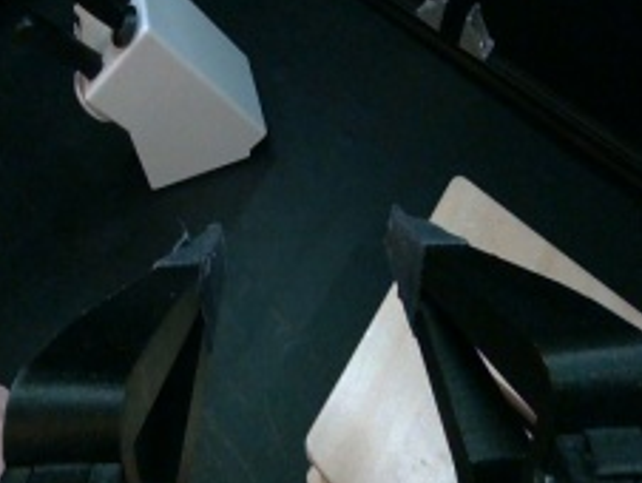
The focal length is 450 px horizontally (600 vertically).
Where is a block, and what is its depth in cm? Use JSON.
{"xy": [183, 75], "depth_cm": 28.6}
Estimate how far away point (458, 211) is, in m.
0.24
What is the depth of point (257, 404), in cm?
28.6
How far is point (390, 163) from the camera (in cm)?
35.8
